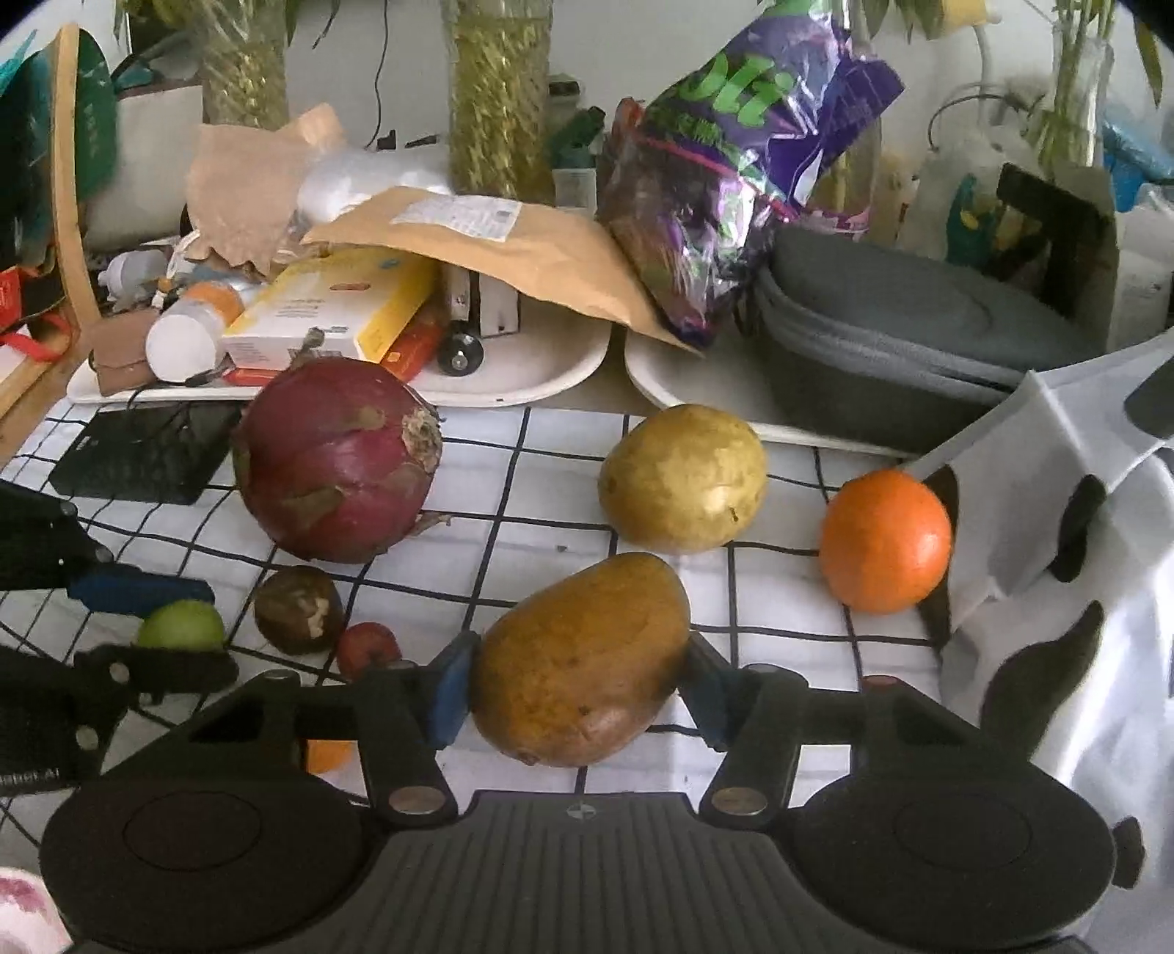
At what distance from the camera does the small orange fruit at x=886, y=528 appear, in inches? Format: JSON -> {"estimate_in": 6.4}
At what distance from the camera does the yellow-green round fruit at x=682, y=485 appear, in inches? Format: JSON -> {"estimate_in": 6.9}
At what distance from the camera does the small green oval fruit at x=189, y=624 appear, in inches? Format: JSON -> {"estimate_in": 5.8}
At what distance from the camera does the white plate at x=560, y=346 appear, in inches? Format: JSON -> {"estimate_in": 11.4}
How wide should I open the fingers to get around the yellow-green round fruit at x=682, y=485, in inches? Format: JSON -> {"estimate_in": 2.4}
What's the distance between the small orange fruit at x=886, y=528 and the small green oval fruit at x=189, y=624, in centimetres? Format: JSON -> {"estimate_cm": 23.5}
